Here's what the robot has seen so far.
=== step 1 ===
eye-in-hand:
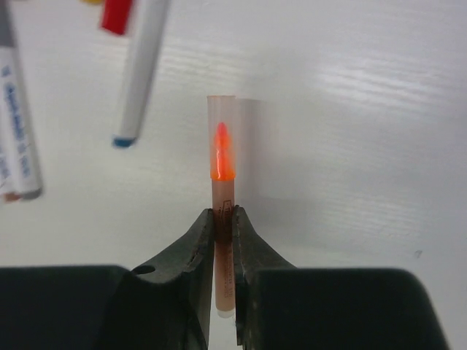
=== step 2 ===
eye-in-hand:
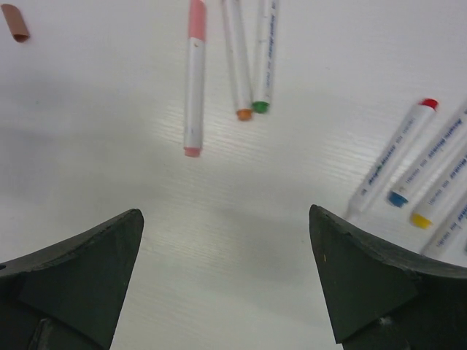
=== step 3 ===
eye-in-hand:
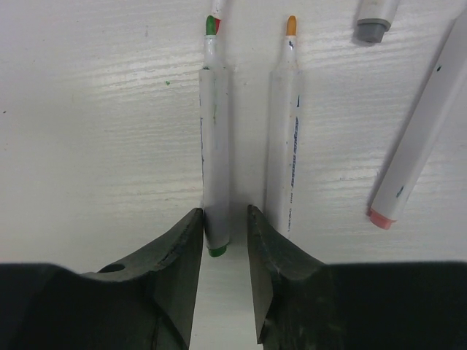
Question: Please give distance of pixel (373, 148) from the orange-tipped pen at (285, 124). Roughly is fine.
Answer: 4 cm

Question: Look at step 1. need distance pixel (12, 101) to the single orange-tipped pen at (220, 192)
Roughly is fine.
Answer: 14 cm

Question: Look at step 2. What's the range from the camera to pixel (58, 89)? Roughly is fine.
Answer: 25 cm

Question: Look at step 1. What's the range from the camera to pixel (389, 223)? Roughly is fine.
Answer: 16 cm

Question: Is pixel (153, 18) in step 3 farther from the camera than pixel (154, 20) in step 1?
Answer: no

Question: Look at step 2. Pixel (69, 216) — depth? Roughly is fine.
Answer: 25 cm

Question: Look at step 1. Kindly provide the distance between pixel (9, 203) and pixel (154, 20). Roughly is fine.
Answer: 16 cm

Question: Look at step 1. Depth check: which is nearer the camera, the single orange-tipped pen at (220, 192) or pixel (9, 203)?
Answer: the single orange-tipped pen at (220, 192)

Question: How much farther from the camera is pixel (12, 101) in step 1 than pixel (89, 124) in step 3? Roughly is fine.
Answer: 3 cm

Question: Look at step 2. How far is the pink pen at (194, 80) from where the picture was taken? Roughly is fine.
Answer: 23 cm

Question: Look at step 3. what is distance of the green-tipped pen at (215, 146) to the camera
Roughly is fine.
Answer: 13 cm

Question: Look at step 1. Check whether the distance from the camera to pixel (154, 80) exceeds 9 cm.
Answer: yes

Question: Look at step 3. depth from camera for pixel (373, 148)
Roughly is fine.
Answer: 13 cm

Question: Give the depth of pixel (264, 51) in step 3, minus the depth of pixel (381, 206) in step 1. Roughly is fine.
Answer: -3 cm

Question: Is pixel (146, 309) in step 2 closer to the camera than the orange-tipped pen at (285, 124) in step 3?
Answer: no

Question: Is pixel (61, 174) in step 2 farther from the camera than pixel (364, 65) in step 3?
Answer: yes

